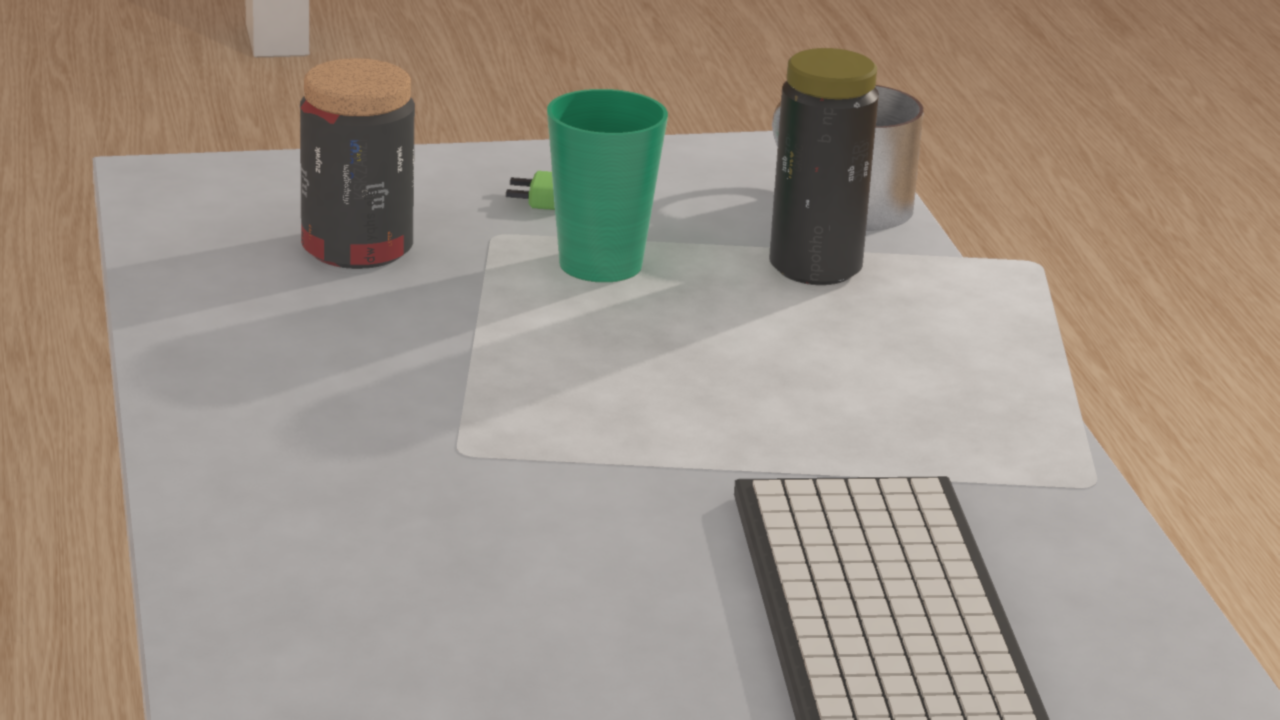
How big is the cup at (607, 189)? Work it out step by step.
True span ≈ 13.4 cm
Edge pixels: (607, 89), (607, 282)
Apparent span = 282 − 89 = 193 px
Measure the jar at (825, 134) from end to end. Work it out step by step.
True span ≈ 16.2 cm
Edge pixels: (812, 284), (834, 48)
Apparent span = √((834 − 812)² + (284 − 48)²) = 237 px
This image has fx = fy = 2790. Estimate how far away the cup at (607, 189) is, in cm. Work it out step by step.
Distance = focal length × true span ÷ apparent span = 2790 × 13.4 ÷ 193 = 193.7 cm
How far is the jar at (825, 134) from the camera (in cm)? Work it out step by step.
Distance = focal length × true span ÷ apparent span = 2790 × 16.2 ÷ 237 = 190.7 cm
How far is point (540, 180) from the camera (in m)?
2.024
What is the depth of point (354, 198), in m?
1.888
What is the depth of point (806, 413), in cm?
175.9
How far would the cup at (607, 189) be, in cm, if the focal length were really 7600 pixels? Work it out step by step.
Distance = focal length × true span ÷ apparent span = 7600 × 13.4 ÷ 193 = 527.7 cm
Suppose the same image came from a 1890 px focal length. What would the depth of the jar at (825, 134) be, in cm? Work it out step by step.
Distance = focal length × true span ÷ apparent span = 1890 × 16.2 ÷ 237 = 129.2 cm
